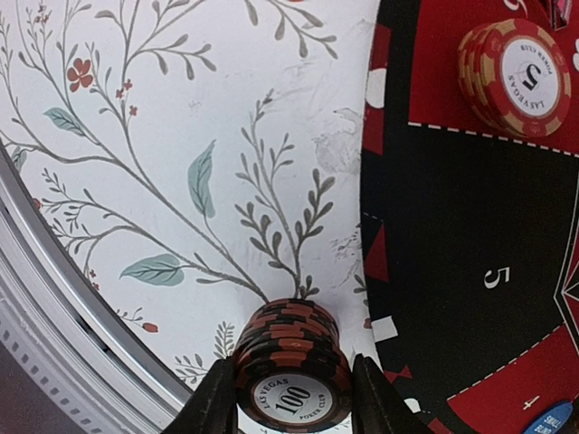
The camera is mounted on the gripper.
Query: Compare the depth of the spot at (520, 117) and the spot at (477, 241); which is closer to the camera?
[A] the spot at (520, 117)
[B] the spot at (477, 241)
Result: [A]
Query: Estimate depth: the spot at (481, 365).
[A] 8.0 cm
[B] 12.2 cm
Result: [B]
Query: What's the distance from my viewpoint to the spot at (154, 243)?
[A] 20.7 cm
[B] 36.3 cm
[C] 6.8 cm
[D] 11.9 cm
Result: [D]
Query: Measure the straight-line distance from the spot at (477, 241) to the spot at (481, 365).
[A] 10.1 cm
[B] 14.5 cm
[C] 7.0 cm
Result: [C]
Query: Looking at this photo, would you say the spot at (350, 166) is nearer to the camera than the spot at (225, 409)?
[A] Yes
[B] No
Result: [B]
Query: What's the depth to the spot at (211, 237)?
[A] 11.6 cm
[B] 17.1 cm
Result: [A]
